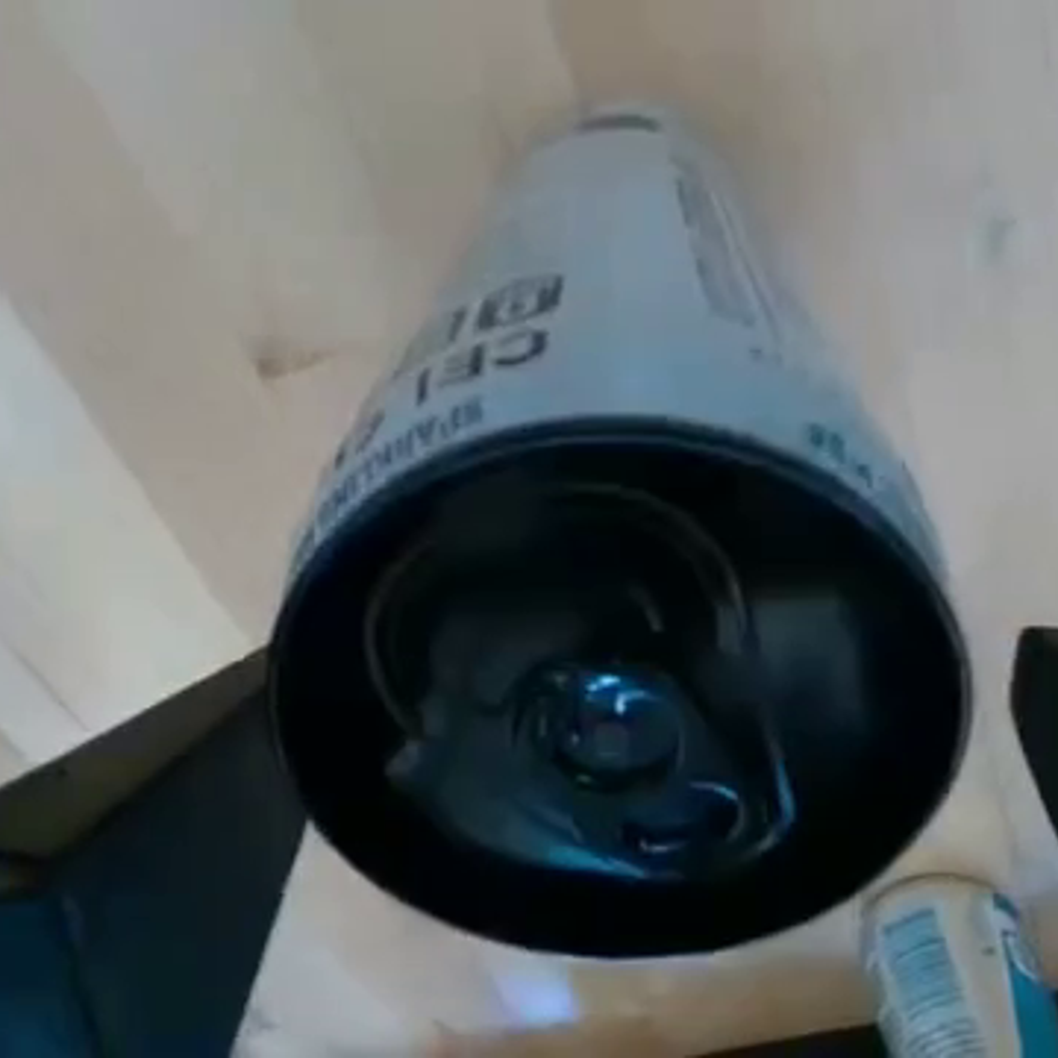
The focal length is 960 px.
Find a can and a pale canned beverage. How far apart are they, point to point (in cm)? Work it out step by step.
Can: at (621, 656), depth: about 8.3 cm
Pale canned beverage: at (962, 994), depth: about 26.5 cm
Gap in the image plane: about 15.9 cm
Depth gap = 26.5 - 8.3 = 18.2 cm
Distance = sqrt(gap in the image plane^2 + depth gap^2) = sqrt(15.9^2 + 18.2^2) = 24.2 cm
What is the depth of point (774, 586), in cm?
8.1
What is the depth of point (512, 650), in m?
0.09
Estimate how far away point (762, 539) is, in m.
0.08
